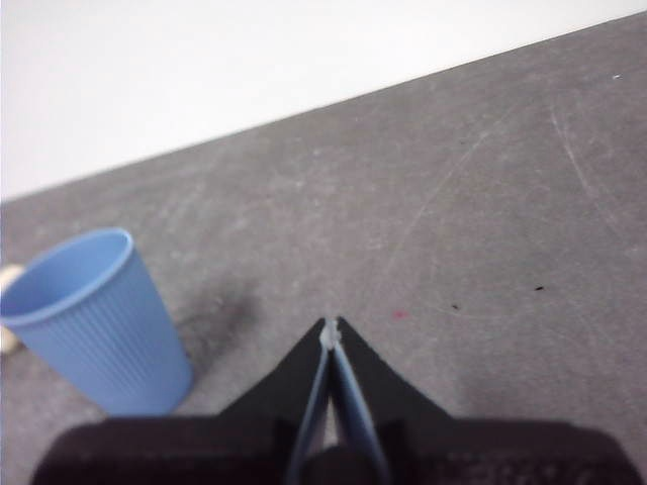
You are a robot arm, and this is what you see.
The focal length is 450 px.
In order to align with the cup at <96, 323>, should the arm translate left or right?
left
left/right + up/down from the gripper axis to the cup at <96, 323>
left 0.125 m; down 0.057 m
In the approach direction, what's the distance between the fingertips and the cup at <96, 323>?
0.097 m
